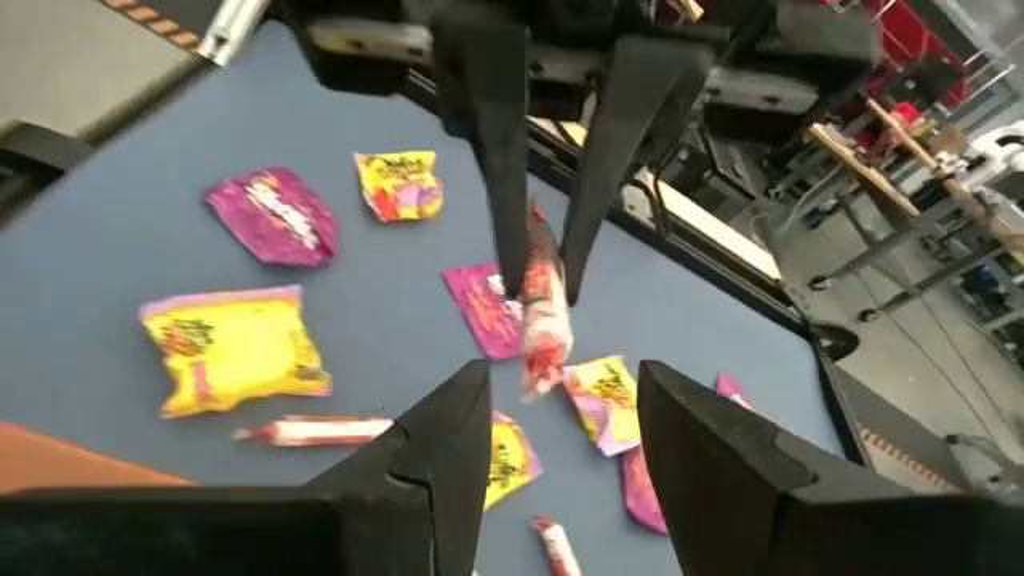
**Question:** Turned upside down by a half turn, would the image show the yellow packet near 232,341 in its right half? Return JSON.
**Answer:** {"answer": "yes"}

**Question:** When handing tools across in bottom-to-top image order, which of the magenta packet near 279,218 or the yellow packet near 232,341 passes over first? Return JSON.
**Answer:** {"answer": "the yellow packet"}

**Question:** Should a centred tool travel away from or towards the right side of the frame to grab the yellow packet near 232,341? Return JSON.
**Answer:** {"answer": "away from"}

